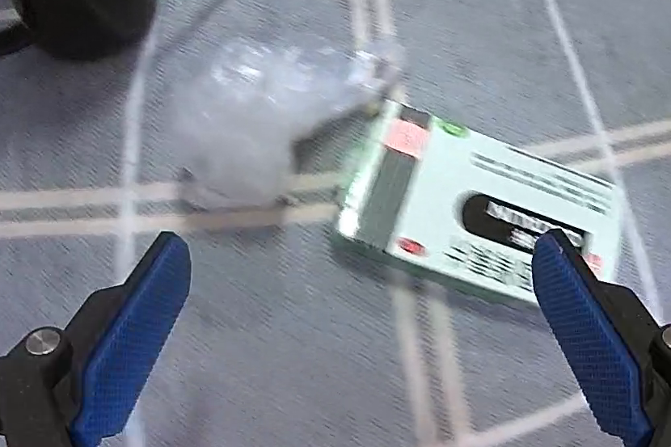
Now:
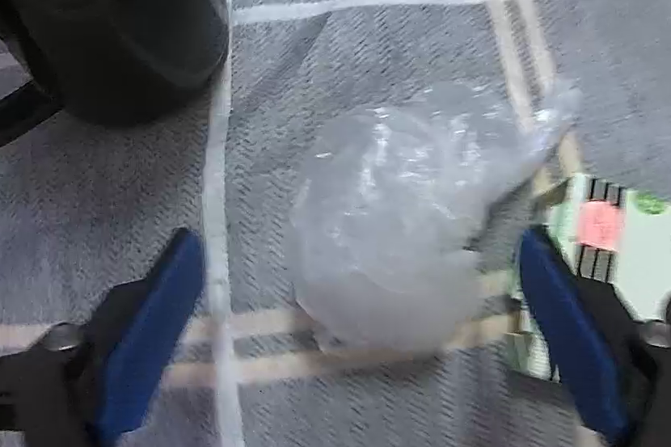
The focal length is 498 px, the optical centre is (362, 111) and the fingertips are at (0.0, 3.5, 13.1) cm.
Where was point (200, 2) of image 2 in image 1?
out of view
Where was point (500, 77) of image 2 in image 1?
[351, 41]
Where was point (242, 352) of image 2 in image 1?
[139, 211]
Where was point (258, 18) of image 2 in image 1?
out of view
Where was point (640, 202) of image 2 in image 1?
[445, 126]
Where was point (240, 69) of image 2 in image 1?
[162, 27]
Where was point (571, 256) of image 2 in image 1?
[378, 155]
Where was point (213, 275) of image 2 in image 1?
[127, 158]
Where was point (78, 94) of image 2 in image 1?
[50, 33]
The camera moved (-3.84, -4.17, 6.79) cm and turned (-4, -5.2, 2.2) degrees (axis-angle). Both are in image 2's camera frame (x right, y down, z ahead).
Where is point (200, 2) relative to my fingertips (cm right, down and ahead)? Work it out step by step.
In image 1: out of view, so can't triangulate
Estimated depth: about 14.7 cm
Right of the camera: about -5.0 cm
Down from the camera: about -3.4 cm
From the fingertips = (right, down, depth) - fingertips = (-5.0, -3.4, 14.7) - (0.0, 3.5, 13.1) = (-5.0, -6.9, 1.6) cm
Is that point where the fingertips would close? no
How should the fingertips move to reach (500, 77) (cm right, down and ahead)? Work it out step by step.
In image 1: (351, 41)
Lens distortion: small
Corrected for the turn = (351, 41) rotated by (4, 5.2, -2.2) degrees = (393, 5)
Disparity in x = 393 - 500 = -107 px
Pixels from centre = 393 - 362 = 31 px
Depth = (focal length * move right - pixels from centre * move ahead) / disparity = (498 * (-3.84) - 31 * 6.79) / (-107) = (-1912.32 - 210.49) / (-107) = -2122.81 / (-107) = 19.8 cm
Right of the camera: about 5.7 cm
Down from the camera: about -1.4 cm
From the fingertips = (right, down, depth) - fingertips = (5.7, -1.4, 19.8) - (0.0, 3.5, 13.1) = (5.7, -4.9, 6.7) cm
Is that point where the fingertips would close? no
